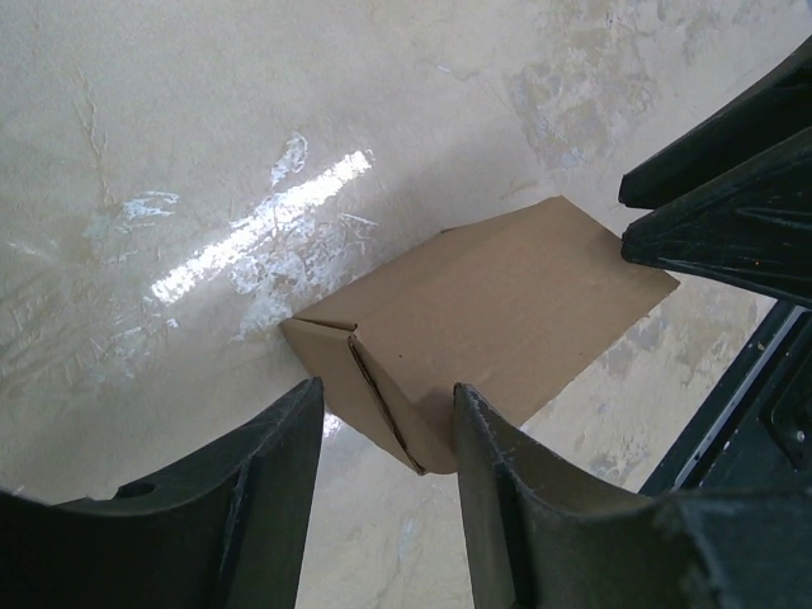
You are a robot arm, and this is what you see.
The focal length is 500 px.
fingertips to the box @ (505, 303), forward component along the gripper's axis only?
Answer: 1.4 inches
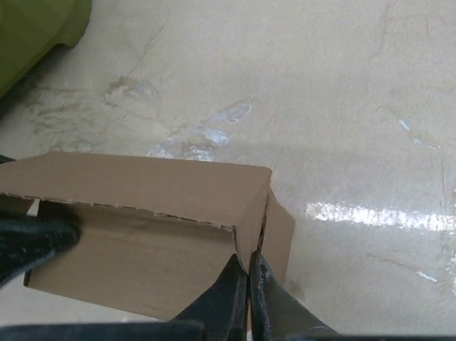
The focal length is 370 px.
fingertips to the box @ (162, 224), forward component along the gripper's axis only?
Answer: 0.8 inches
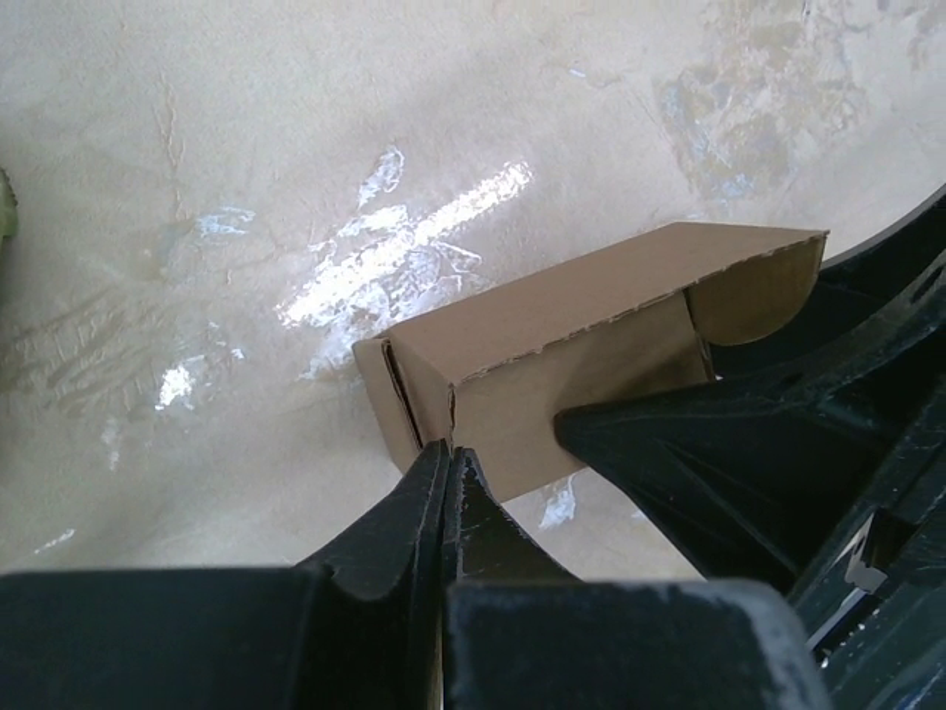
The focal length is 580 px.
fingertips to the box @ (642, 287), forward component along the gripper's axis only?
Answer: 1.6 inches
